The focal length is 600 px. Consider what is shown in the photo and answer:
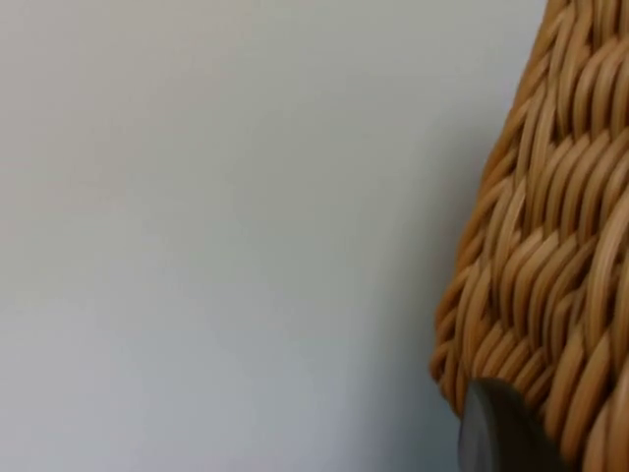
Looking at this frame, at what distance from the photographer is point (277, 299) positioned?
0.211m

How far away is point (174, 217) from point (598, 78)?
0.398ft

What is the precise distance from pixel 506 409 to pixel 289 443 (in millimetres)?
130

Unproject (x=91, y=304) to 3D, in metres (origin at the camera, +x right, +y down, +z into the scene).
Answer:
(-0.065, 0.016, 0.174)

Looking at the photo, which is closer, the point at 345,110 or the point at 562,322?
the point at 562,322

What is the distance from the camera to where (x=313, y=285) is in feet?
0.720

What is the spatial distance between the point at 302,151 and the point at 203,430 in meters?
0.099

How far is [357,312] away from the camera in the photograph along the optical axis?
0.232 meters

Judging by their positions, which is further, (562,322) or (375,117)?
(375,117)

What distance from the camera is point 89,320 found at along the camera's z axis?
0.570ft

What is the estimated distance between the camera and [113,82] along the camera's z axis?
17.2 cm

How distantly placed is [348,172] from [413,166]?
3.5cm

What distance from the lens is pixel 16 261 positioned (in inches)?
6.22

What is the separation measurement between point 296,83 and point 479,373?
0.116m

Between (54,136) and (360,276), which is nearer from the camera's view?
(54,136)

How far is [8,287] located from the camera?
0.517 feet

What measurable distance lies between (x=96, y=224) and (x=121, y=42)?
0.052 metres

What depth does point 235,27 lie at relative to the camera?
0.632 feet

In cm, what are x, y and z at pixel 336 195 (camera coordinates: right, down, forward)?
(0.7, -1.9, 22.0)

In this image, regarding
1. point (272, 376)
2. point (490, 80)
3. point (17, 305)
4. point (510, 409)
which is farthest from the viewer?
point (490, 80)

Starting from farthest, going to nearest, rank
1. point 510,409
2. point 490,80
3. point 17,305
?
point 490,80, point 17,305, point 510,409

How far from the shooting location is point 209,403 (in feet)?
0.651

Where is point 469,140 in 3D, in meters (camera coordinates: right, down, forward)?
(0.066, -0.046, 0.263)
